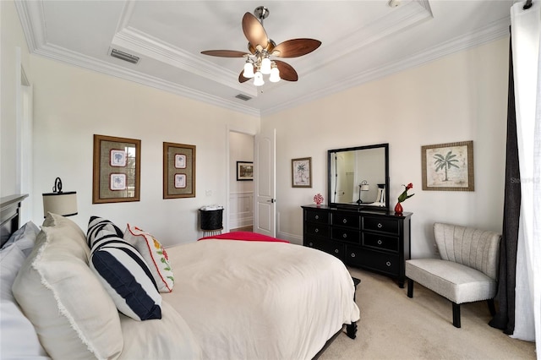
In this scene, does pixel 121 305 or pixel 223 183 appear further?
pixel 223 183

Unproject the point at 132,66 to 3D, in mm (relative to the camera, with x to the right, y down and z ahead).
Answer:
(-1936, -1592, 3162)

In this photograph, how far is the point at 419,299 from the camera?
2.43 metres

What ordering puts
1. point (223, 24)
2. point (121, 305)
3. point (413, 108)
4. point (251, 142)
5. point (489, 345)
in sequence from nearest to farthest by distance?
1. point (121, 305)
2. point (489, 345)
3. point (223, 24)
4. point (413, 108)
5. point (251, 142)

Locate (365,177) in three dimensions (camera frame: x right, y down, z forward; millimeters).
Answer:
(1436, -32, 3410)

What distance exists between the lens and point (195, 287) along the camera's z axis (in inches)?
52.1

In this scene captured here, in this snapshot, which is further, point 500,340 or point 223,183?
point 223,183

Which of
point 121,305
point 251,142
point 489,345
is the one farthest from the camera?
point 251,142

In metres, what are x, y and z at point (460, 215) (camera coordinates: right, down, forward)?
(2.21, 0.41, 2.63)

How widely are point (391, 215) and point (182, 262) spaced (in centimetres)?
239

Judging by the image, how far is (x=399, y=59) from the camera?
3037 mm

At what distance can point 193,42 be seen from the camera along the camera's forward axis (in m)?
2.86

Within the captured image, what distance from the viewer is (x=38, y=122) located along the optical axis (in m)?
2.67

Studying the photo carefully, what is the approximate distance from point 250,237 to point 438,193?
7.74 feet

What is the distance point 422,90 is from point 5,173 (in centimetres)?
424

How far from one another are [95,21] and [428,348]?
4.22 metres

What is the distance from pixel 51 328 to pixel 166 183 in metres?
3.18

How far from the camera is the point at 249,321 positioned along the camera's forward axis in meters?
1.11

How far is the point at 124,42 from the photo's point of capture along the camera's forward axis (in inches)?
106

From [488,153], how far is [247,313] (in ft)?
9.75

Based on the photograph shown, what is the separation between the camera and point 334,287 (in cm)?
163

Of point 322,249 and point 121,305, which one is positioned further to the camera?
point 322,249

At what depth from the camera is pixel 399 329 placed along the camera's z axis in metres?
1.96
